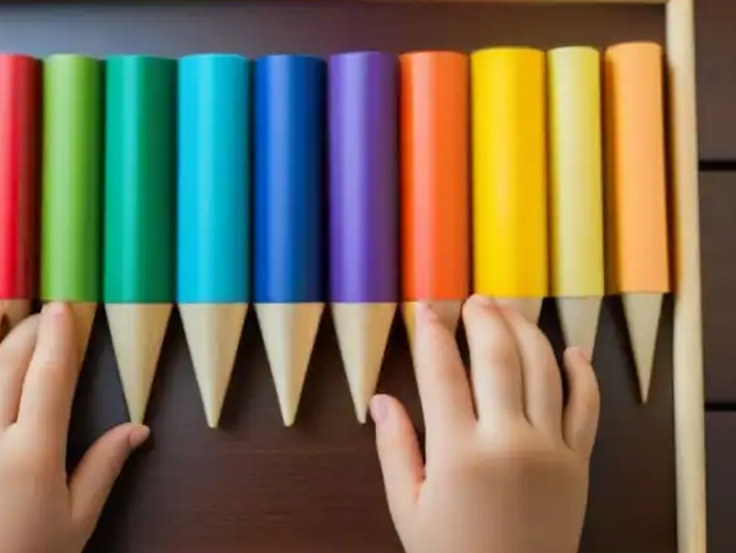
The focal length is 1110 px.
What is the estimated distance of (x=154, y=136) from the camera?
472 mm

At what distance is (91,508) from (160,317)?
86 mm

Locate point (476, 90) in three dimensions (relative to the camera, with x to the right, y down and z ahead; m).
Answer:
(0.05, -0.08, 0.49)

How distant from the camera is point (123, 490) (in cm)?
48

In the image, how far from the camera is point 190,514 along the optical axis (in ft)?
1.59

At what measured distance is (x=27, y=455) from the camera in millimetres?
449

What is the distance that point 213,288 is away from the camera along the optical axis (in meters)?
0.47

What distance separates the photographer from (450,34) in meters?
0.51

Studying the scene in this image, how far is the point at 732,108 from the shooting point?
529 millimetres

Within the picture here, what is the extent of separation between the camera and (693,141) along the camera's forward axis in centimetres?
51

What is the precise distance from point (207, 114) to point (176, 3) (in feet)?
0.20

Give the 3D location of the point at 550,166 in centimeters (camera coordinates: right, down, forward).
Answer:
(8, -5, 50)

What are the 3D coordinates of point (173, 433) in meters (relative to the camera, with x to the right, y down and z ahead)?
(-0.09, 0.07, 0.49)

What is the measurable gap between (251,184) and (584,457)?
0.60 feet

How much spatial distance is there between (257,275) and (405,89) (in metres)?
0.10

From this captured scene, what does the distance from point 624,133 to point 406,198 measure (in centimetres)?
10

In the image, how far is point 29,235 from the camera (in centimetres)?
47

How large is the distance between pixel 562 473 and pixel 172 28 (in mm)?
256
